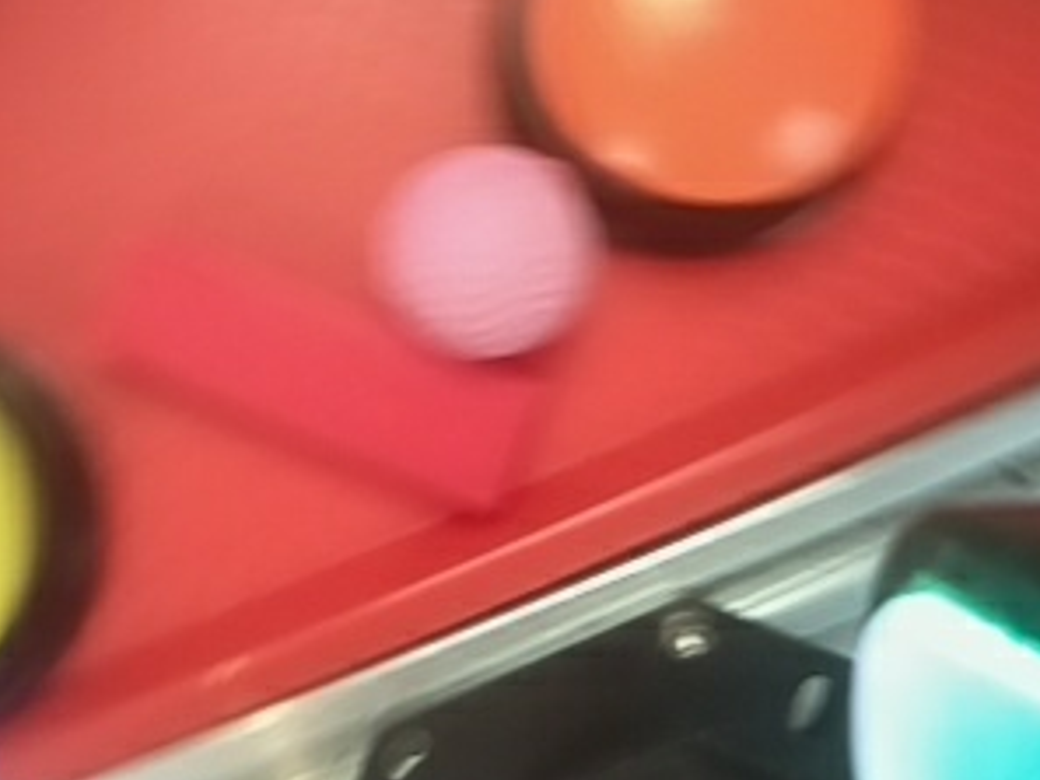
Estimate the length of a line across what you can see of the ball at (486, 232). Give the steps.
True size ≈ 4.3 cm
Edge pixels: (486, 148), (486, 362)
Apparent size = 362 − 148 = 214 px
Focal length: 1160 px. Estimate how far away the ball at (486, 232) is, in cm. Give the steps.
Distance = focal length × true size ÷ apparent size = 1160 × 4.3 ÷ 214 = 23.3 cm
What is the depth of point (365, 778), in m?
0.224
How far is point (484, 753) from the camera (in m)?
0.223
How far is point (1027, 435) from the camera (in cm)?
23.7
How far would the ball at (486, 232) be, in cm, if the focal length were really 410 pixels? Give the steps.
Distance = focal length × true size ÷ apparent size = 410 × 4.3 ÷ 214 = 8.2 cm
